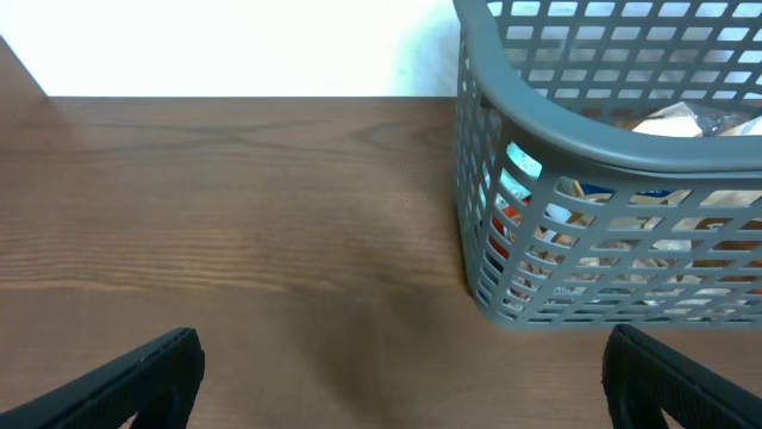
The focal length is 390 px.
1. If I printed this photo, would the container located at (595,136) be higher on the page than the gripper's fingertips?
Yes.
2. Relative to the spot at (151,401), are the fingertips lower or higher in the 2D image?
The fingertips are higher in the 2D image.
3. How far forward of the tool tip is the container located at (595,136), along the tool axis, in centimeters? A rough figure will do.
Roughly 8 cm ahead of the tips.
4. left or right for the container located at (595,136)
For the container located at (595,136), it's right.
